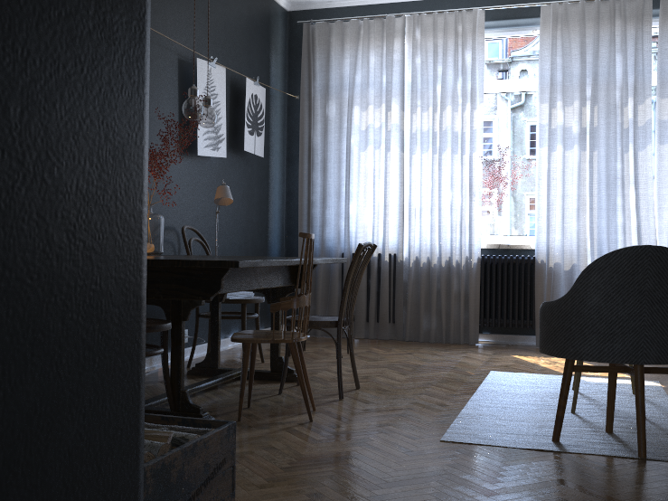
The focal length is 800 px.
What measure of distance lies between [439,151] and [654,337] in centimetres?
383

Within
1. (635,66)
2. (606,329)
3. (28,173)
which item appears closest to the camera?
(28,173)

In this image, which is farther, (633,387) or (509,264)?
(509,264)

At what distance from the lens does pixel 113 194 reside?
138 centimetres

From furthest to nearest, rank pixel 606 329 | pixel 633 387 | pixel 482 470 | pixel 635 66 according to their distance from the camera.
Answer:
pixel 635 66
pixel 633 387
pixel 606 329
pixel 482 470

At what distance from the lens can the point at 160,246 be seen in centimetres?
449

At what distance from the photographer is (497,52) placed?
699 cm

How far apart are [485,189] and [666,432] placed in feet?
12.4

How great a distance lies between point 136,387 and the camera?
1464mm

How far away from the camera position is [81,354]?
130 centimetres

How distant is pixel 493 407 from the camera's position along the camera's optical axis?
3994mm

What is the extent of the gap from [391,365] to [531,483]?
2.68 m

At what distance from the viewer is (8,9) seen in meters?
1.12

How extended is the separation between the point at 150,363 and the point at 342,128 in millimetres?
2954

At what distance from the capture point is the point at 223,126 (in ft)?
19.1

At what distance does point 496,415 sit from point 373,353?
2.26 m

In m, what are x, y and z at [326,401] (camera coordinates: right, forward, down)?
(-0.04, 4.10, 0.77)

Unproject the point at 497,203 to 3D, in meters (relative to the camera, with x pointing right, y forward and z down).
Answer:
(1.37, 6.76, -0.39)

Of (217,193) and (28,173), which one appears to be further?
(217,193)

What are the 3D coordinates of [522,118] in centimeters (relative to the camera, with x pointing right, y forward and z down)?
(162, 693, -114)

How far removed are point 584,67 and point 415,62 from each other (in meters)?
1.36

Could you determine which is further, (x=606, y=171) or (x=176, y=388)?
(x=606, y=171)

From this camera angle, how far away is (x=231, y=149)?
6.19 metres
